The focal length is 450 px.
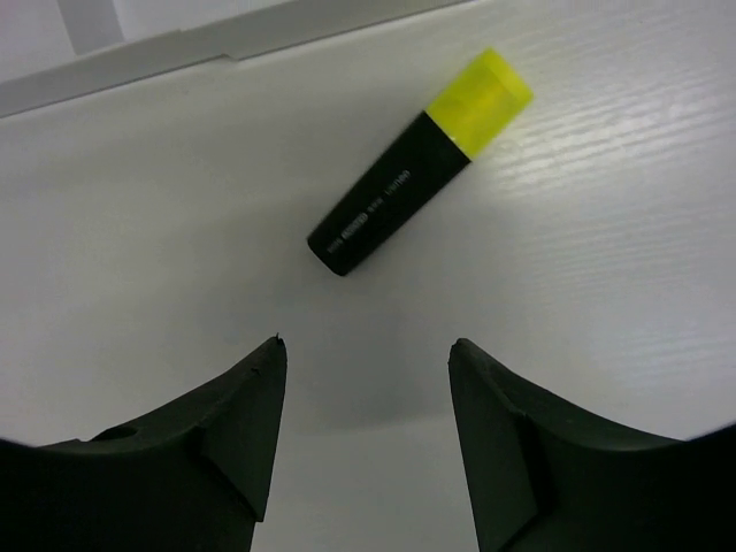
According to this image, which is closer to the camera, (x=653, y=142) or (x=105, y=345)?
(x=653, y=142)

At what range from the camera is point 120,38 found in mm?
190

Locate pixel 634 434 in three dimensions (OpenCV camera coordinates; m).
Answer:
(0.042, 0.025, 0.072)

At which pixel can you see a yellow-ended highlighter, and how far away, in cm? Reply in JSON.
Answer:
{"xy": [409, 173], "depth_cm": 17.6}

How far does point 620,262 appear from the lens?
0.187 meters

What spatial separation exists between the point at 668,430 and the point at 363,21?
21.7 centimetres

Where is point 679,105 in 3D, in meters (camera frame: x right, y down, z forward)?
(0.114, -0.067, 0.169)

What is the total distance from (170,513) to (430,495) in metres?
0.192

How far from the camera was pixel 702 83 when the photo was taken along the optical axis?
0.166 meters

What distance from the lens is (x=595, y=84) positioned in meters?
0.171

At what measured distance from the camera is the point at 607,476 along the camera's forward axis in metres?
0.051

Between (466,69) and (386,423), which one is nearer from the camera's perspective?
(466,69)

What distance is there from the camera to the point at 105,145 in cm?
20.9

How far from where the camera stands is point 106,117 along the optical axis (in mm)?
205

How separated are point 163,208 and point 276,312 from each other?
7.2 cm

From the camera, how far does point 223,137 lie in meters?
0.199

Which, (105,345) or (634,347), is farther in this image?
(105,345)

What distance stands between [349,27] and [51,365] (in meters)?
0.234
